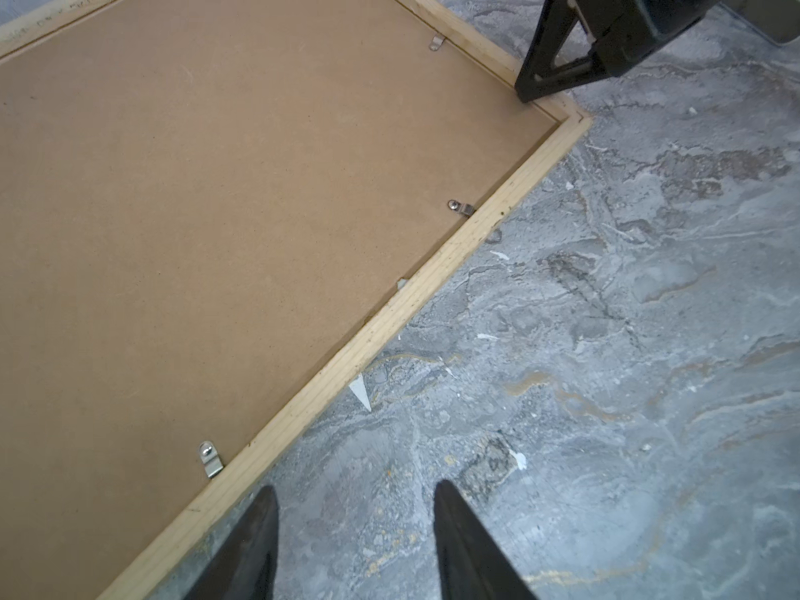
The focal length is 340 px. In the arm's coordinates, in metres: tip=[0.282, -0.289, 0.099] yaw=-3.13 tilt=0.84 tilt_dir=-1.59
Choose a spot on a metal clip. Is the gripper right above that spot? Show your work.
Metal clip: at (206, 451)
Where the gripper would land: (346, 479)
Gap right in the image ≈ -0.069 m
Gap up in the image ≈ 0.014 m
Image right, in the arm's axes = (cos(yaw), sin(yaw)) = (cos(-3.13), sin(-3.13)) = (-1.000, -0.012)
Image up, in the arm's axes = (-sin(yaw), cos(yaw)) = (0.012, -1.000)
Move = gap right × image right + gap up × image up = -0.069 × (-1.000, -0.012) + 0.014 × (0.012, -1.000) = (0.069, -0.013) m
Target = tip + move = (0.282, -0.289) + (0.069, -0.013) = (0.351, -0.302) m
Distance to move = √(0.069² + (-0.013)²) = 0.070 m
Lined up (within 0.02 m)? 0.070 ≥ 0.02, so no
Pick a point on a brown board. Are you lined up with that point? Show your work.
Brown board: at (173, 205)
Where the gripper would land: (346, 479)
Gap right in the image ≈ -0.108 m
Gap up in the image ≈ 0.147 m
Image right, in the arm's axes = (cos(yaw), sin(yaw)) = (cos(-3.13), sin(-3.13)) = (-1.000, -0.012)
Image up, in the arm's axes = (-sin(yaw), cos(yaw)) = (0.012, -1.000)
Move = gap right × image right + gap up × image up = -0.108 × (-1.000, -0.012) + 0.147 × (0.012, -1.000) = (0.110, -0.146) m
Target = tip + move = (0.282, -0.289) + (0.110, -0.146) = (0.392, -0.435) m
Distance to move = √(0.110² + (-0.146)²) = 0.183 m
Lined up (within 0.02 m)? 0.183 ≥ 0.02, so no
